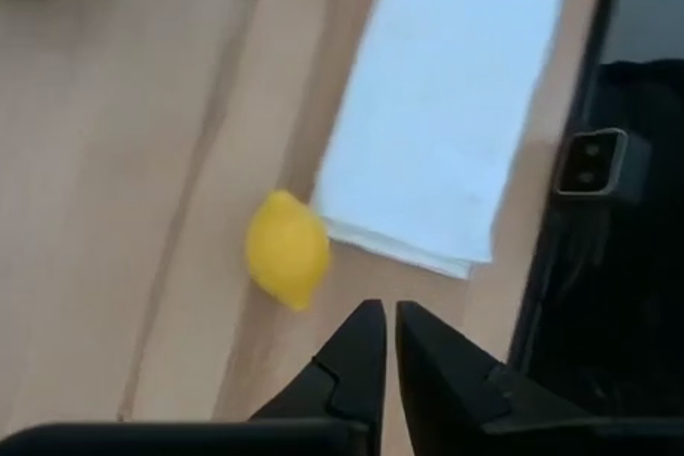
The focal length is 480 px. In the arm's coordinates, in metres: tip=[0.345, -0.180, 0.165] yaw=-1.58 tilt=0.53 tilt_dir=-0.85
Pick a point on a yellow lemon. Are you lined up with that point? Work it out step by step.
Yellow lemon: at (288, 242)
Going straight down, the gripper lands at: (258, 279)
Gap right in the image: about 0.013 m
Gap up in the image: about 0.018 m
Image right, in the arm's axes = (cos(yaw), sin(yaw)) = (cos(-1.58), sin(-1.58)) = (-0.009, -1.000)
Image up, in the arm's axes = (-sin(yaw), cos(yaw)) = (1.000, -0.009)
Move = gap right * image right + gap up * image up = 0.013 * (-0.009, -1.000) + 0.018 * (1.000, -0.009) = (0.018, -0.013) m
Target = tip + move = (0.345, -0.180) + (0.018, -0.013) = (0.363, -0.193) m
Distance to move = sqrt(0.018^2 + (-0.013)^2) = 0.022 m
Lined up (within 0.02 m)? 0.022 >= 0.02, so no
